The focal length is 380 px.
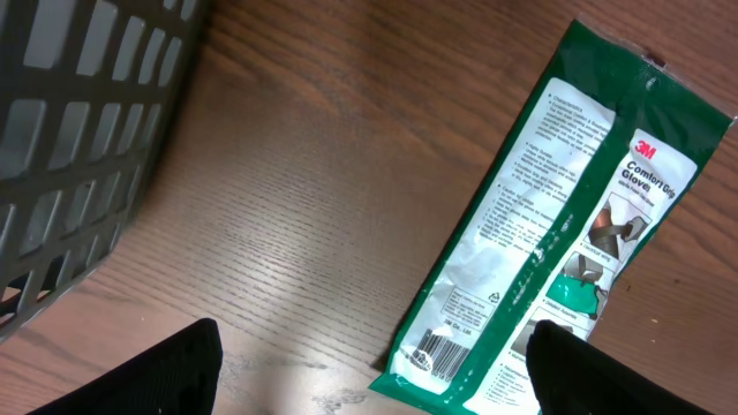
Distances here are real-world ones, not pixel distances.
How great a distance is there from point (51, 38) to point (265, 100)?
14.5cm

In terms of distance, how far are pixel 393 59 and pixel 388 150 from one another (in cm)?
6.0

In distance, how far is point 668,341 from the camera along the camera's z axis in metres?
0.301

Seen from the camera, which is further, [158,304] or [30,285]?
[158,304]

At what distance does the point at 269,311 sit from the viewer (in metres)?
0.283

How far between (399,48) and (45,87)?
191 millimetres

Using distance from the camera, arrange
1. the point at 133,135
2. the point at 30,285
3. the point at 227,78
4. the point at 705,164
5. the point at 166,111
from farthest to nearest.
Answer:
the point at 705,164 → the point at 227,78 → the point at 166,111 → the point at 133,135 → the point at 30,285

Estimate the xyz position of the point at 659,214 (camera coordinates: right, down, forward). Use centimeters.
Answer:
(21.0, 0.5, 27.0)

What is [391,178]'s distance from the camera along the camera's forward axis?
26.5cm

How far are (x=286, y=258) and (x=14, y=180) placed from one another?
0.563 feet

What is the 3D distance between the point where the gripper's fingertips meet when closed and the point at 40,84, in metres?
0.123

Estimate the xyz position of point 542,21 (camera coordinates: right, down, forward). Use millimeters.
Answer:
(114, -124, 248)

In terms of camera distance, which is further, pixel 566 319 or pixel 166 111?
pixel 566 319

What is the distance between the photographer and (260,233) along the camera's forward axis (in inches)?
10.63

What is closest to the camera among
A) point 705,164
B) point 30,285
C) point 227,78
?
point 30,285

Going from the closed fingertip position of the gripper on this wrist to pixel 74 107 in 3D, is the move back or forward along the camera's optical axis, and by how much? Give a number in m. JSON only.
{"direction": "forward", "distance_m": 0.036}

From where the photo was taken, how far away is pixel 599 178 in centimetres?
25.5

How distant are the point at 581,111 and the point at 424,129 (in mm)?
106

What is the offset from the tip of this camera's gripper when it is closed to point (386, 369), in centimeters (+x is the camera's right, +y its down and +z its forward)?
(1.3, 8.9, 18.7)

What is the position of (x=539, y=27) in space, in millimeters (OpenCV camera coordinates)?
(112, -121, 248)

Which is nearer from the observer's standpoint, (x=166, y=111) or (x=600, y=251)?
(x=166, y=111)

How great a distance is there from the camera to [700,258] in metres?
0.287

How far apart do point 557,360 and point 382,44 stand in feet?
0.722

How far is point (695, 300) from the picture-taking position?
0.295 meters

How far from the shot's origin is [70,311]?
276 millimetres

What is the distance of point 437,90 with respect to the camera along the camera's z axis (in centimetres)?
25.4

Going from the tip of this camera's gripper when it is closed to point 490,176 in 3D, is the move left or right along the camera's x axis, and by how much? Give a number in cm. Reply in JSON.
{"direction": "right", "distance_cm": 8.4}
